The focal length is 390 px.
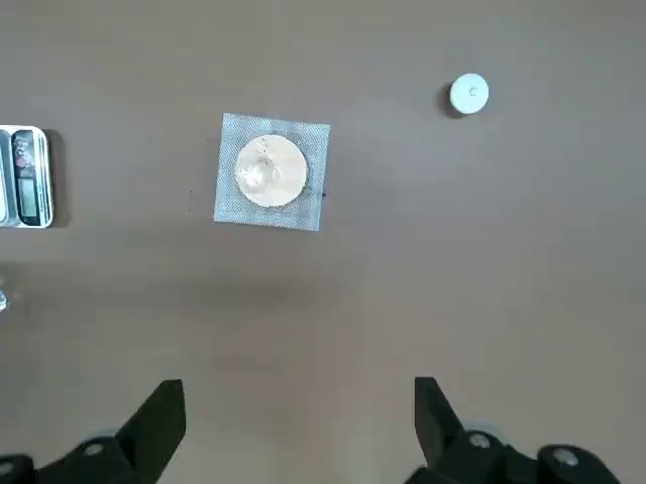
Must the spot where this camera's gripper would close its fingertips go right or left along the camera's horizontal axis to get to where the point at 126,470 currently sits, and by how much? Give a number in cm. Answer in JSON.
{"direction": "left", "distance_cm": 3.2}

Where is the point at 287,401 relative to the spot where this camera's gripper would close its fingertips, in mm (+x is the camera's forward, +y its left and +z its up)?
(485, 53, -206)

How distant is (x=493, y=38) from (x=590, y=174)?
246 millimetres

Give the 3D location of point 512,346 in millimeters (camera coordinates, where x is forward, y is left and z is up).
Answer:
(617, -298, -163)

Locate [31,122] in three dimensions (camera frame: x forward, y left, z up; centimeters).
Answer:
(58.0, 43.7, 18.2)

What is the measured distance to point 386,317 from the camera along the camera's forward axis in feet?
2.02

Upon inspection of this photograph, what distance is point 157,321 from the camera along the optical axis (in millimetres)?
624

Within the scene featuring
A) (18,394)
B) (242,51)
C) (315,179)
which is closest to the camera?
(315,179)

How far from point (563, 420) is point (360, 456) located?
1.107 feet

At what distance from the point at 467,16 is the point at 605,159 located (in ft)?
0.95

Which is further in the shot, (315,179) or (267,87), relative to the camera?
(267,87)

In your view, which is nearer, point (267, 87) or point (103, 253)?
point (267, 87)

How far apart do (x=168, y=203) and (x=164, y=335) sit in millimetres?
213

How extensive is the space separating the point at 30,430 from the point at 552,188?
0.93 metres

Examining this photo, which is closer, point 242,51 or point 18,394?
point 242,51

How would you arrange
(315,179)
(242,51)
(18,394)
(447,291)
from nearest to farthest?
(315,179) → (242,51) → (447,291) → (18,394)

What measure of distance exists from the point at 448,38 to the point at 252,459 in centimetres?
72.9

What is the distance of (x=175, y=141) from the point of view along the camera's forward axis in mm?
580

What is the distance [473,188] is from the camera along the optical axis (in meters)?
0.58

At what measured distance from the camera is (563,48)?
1.796ft

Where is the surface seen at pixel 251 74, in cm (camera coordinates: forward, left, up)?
(56.3, 10.5, 24.5)

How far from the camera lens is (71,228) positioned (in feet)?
1.98

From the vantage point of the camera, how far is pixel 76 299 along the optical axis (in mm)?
621

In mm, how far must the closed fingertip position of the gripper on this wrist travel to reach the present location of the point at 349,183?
455

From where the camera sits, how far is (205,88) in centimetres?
56.7

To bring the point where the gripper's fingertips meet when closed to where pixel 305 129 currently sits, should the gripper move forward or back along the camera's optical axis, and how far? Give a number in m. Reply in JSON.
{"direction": "forward", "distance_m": 0.296}

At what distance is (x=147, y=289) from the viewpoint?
61.6 centimetres
